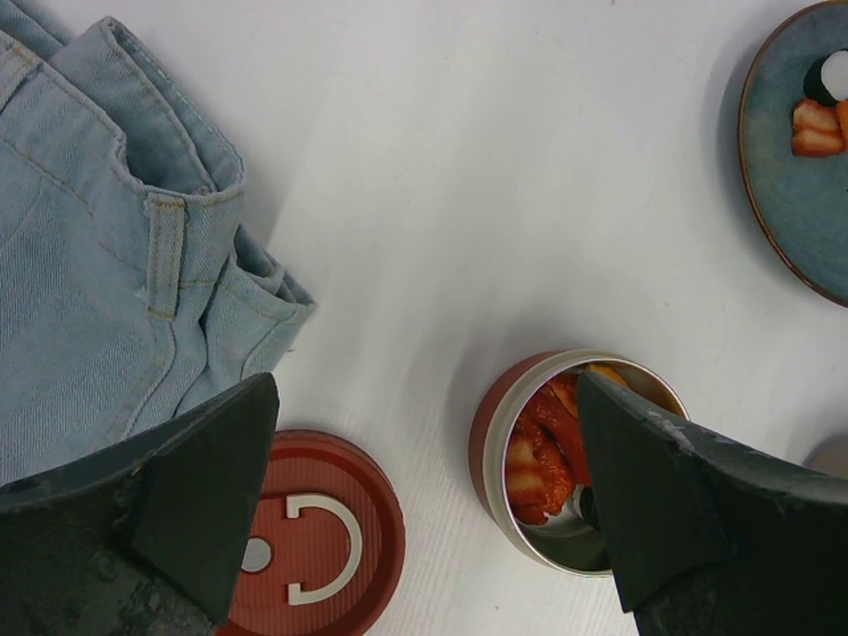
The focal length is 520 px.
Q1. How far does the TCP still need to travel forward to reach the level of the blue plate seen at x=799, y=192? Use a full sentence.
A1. Measured along the approach axis, the fingertips are short of the blue plate seen at x=799, y=192 by 20.7 cm.

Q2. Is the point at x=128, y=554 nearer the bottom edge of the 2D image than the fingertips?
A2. Yes.

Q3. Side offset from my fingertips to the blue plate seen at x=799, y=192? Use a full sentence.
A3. The left/right displacement of the blue plate seen at x=799, y=192 relative to the tool tip is 25.6 cm right.

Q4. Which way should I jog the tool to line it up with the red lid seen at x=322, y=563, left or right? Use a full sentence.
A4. The red lid seen at x=322, y=563 is positioned to the gripper's left.

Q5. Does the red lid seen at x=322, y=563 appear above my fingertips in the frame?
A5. No.

